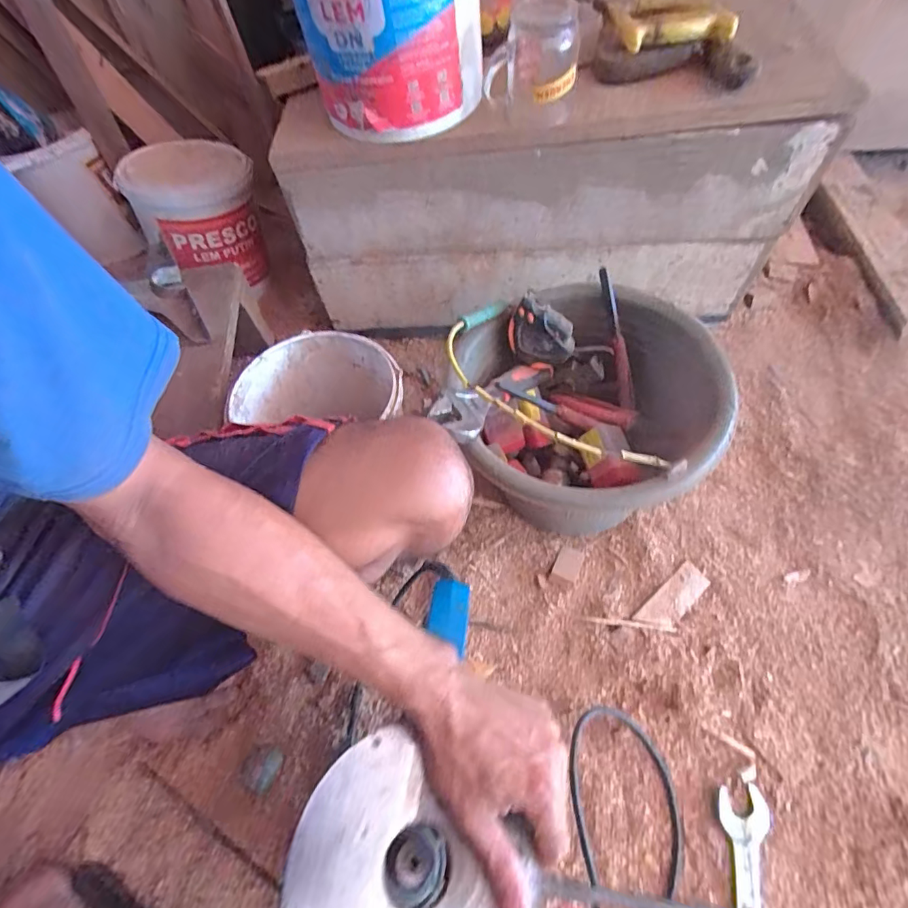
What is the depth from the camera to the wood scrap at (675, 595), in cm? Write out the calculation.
Edges: (701, 571), (649, 625)
Physical size across the line of sight: about 8.7 cm
Size in pixels = sqrt((701 - 649)^2 + (625 - 571)^2) = 75 px
Focal length: about 480 px
Distance from the camera = focal length * physical size / size in pixels = 480 * 8.7 / 75 = 55.7 cm
